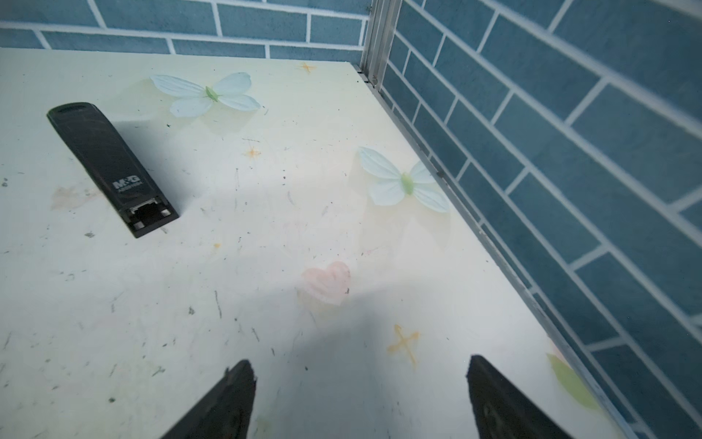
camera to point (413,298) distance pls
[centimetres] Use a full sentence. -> The z-distance from the camera to point (413,298) is 20 cm.
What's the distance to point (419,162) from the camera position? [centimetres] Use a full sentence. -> The estimated depth of point (419,162) from the camera is 31 cm.
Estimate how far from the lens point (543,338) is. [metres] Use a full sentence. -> Measured from the camera, point (543,338) is 0.21 m away.
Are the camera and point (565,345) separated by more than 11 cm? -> yes
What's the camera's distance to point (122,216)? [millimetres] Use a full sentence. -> Relative to the camera, point (122,216) sits at a depth of 158 mm.
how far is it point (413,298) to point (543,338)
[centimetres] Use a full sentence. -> The Euclidean distance from point (413,298) to point (543,338) measures 12 cm.
